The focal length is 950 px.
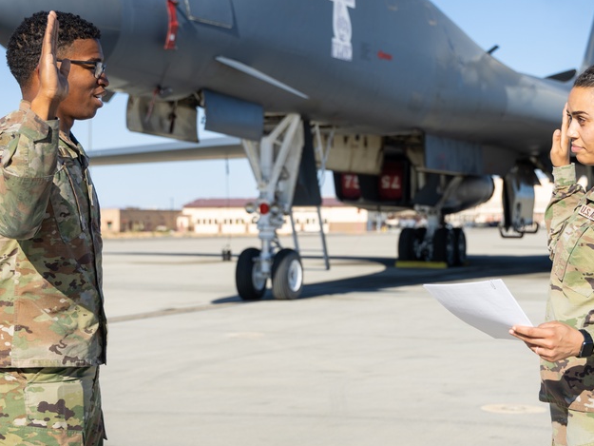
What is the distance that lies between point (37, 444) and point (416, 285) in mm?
13363

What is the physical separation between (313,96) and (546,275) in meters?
7.83

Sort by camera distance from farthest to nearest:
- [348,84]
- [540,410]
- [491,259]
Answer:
1. [491,259]
2. [348,84]
3. [540,410]

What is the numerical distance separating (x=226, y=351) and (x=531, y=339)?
6.18m

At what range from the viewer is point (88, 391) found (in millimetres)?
2492

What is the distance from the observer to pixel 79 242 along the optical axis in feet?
8.20

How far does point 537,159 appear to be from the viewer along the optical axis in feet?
68.9

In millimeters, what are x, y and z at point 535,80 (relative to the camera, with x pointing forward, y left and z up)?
(18038, -4577, 2736)

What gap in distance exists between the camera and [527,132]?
17445 millimetres

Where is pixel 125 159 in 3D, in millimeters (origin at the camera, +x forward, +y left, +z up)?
(27154, 4830, 1804)

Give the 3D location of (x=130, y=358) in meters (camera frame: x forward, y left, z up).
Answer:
(7.80, 1.34, -1.10)

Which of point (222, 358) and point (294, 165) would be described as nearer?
point (222, 358)

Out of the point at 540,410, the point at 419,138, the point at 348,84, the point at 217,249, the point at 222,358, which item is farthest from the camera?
the point at 217,249

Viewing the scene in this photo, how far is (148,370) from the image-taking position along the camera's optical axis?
7.23m

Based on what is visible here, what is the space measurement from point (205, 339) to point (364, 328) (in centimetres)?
168

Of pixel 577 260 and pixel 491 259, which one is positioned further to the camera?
pixel 491 259

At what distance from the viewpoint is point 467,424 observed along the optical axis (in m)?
5.32

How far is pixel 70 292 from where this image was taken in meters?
2.47

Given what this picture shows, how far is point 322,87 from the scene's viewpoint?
12.2m

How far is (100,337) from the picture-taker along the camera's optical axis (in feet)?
8.40

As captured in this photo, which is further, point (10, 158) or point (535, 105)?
point (535, 105)

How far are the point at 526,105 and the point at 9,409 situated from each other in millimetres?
15628

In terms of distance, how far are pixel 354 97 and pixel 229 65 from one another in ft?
8.12
